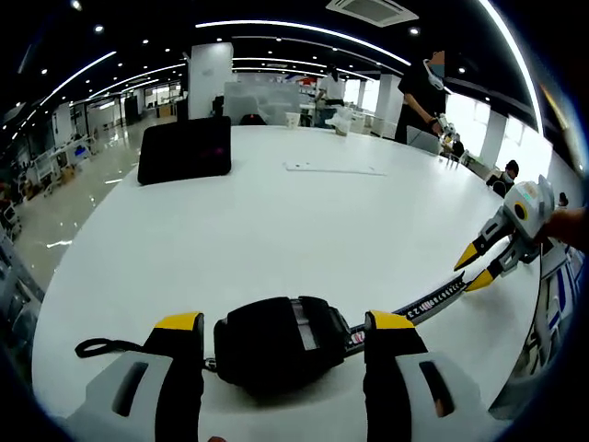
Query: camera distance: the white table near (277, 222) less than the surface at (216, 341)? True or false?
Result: false
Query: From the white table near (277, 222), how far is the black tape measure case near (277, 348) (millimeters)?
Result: 218 millimeters
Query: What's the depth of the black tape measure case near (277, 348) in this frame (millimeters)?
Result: 78 millimeters
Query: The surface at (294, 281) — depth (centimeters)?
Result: 20.7 centimeters
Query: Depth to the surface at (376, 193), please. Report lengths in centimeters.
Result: 39.8 centimeters
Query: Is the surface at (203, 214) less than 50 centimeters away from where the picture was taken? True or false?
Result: true
